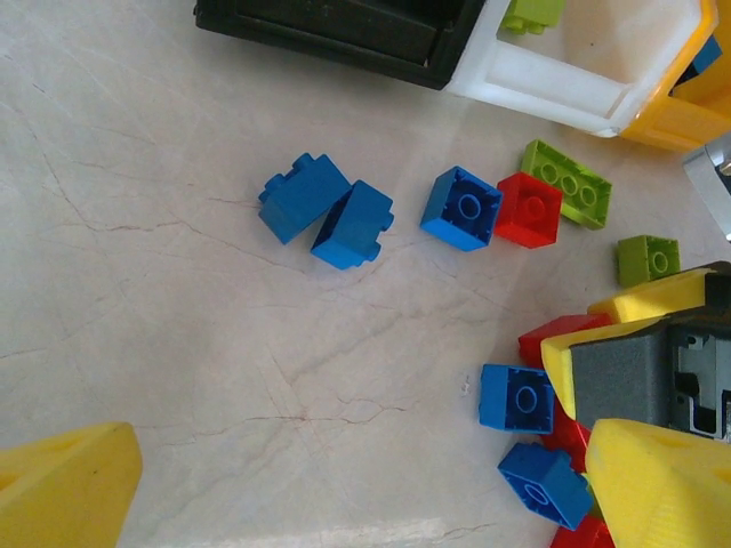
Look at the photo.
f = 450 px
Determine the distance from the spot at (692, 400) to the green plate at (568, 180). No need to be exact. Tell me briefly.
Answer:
Just about 0.15 m.
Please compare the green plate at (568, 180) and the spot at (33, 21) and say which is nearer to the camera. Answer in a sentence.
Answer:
The spot at (33, 21) is the nearer one.
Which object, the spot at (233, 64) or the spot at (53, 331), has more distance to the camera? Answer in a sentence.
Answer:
The spot at (233, 64) is the more distant one.
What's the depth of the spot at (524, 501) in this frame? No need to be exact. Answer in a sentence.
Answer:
It's 0.24 m away.
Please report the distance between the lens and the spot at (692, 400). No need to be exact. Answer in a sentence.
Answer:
The spot at (692, 400) sits about 0.16 m away.
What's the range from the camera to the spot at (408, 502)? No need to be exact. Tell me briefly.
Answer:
Estimated at 0.22 m.
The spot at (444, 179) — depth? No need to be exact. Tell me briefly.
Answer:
Somewhere near 0.23 m.
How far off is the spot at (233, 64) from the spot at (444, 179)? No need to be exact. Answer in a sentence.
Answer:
I'd say 0.12 m.
